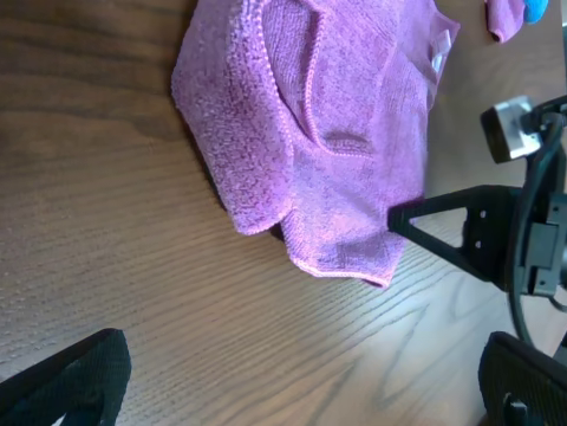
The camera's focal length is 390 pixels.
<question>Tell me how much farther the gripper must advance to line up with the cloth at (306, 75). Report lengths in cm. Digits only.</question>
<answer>17.4</answer>
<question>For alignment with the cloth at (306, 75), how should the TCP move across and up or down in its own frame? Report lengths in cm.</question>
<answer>right 0.4 and up 4.5</answer>
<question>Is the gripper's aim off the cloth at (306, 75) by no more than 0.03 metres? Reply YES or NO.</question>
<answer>NO</answer>
